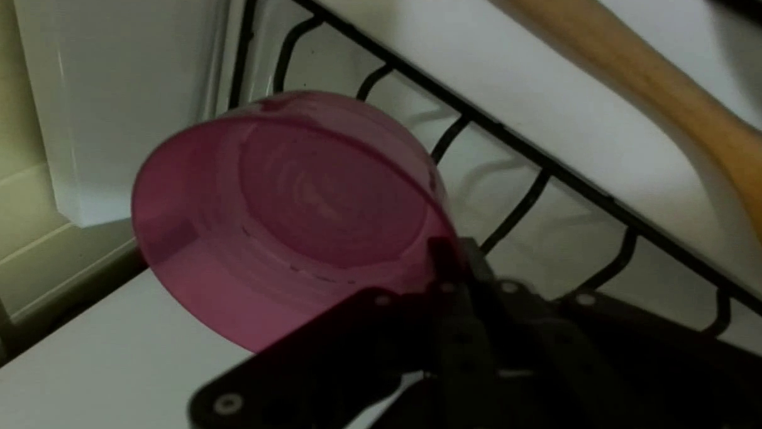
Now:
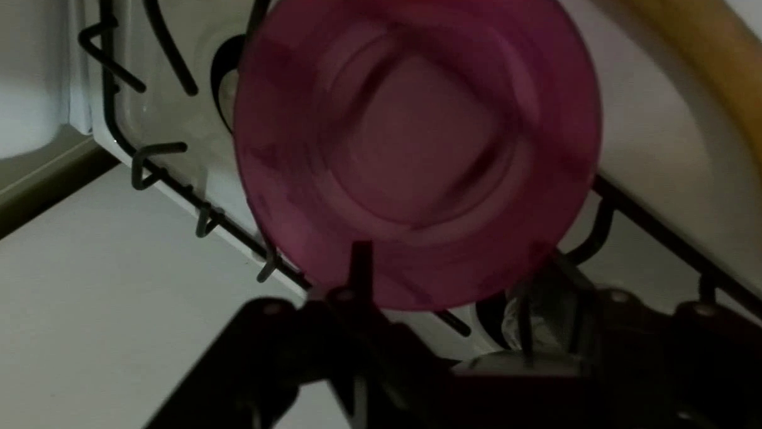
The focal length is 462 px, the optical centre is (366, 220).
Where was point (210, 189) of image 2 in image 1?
hidden
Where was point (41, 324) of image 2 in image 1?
[155, 357]
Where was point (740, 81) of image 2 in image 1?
[707, 133]
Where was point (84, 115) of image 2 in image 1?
hidden
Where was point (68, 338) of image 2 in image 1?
[176, 370]
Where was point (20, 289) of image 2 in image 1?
[138, 328]
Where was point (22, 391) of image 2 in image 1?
[140, 413]
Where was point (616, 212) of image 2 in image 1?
[639, 237]
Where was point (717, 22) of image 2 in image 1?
[683, 95]
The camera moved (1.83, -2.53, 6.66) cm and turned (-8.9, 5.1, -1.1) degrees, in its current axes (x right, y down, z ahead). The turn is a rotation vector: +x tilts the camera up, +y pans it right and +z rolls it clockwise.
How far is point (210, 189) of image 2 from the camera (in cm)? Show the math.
Match in image 1: hidden, so can't triangulate
Depth ≈ 34.5 cm
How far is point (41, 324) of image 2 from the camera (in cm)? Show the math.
Match in image 1: (155, 357)
Lens distortion: small
Without the rotation = (155, 357) rotated by (8.9, -5.1, 1.1) degrees = (109, 282)
Shift in x = 109 - 41 = 68 px
Pixels from centre = 109 - 366 = -257 px
Depth = (focal length * move right - pixels from centre * move ahead) / shift = (462 * 1.83 - (-257) * 6.66) / 68 = (845.46 - (-1711.62)) / 68 = 2557.08 / 68 = 37.6 cm
